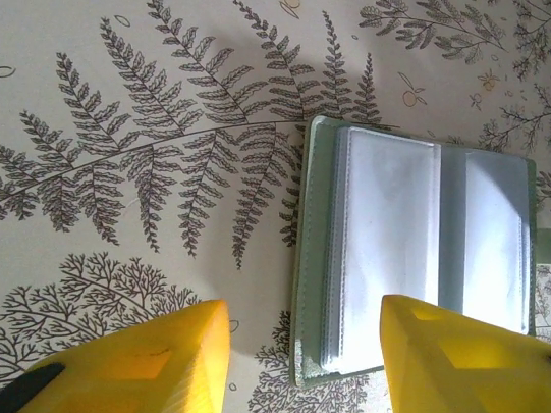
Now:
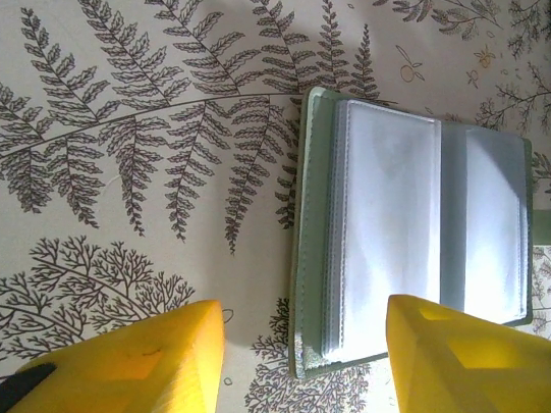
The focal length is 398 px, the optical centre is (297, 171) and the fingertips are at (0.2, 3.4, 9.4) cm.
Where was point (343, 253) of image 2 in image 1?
[343, 271]
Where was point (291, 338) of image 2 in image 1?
[292, 348]
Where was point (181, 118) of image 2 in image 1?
[194, 146]
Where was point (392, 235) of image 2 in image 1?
[391, 254]
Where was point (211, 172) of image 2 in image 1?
[220, 195]
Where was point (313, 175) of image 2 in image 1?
[314, 197]
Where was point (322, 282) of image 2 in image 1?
[322, 297]
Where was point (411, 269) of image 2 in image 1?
[409, 286]
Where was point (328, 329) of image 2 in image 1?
[327, 341]
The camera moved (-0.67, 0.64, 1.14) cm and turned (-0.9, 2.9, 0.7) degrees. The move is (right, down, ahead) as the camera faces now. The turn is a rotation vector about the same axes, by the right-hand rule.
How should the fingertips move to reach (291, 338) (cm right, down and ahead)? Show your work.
In image 1: (292, 348)
Lens distortion: small
Without the rotation = (292, 348) rotated by (0.9, -2.9, -0.7) degrees = (274, 341)
Shift in x = 274 − 291 = -17 px
Pixels from centre = 274 − 297 = -23 px
Depth = (focal length × move right − pixels from centre × move ahead) ÷ shift = (398 × (-0.67) − (-23) × 1.14) ÷ (-17) = (-266.66 − (-26.22)) ÷ (-17) = -240.44 ÷ (-17) = 14.1 cm
Right of the camera = (x − centre x) × depth ÷ focal length = (291 − 297) × 14.1 ÷ 398 = -0.2 cm
Down from the camera = (y − centre y) × depth ÷ focal length = (338 − 171) × 14.1 ÷ 398 = 5.9 cm
Offset = (right, down, depth) − fingertips = (-0.2, 5.9, 14.1) − (0.2, 3.4, 9.4) = (-0.4, 2.5, 4.7) cm
If I closed now, would that point be between the fingertips? no
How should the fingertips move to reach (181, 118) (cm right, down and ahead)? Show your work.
In image 1: (194, 146)
Lens distortion: small
Without the rotation = (194, 146) rotated by (0.9, -2.9, -0.7) degrees = (172, 141)
Shift in y = 141 − 118 = 23 px
Pixels from centre = 141 − 171 = -30 px
Depth = (focal length × move down − pixels from centre × move ahead) ÷ shift = (398 × 0.64 − (-30) × 1.14) ÷ 23 = (254.72 − (-34.2)) ÷ 23 = 288.92 ÷ 23 = 12.6 cm
Right of the camera = (x − centre x) × depth ÷ focal length = (181 − 297) × 12.6 ÷ 398 = -3.7 cm
Down from the camera = (y − centre y) × depth ÷ focal length = (118 − 171) × 12.6 ÷ 398 = -1.7 cm
Offset = (right, down, depth) − fingertips = (-3.7, -1.7, 12.6) − (0.2, 3.4, 9.4) = (-3.9, -5.1, 3.2) cm
If I closed now, would that point be between the fingertips? no
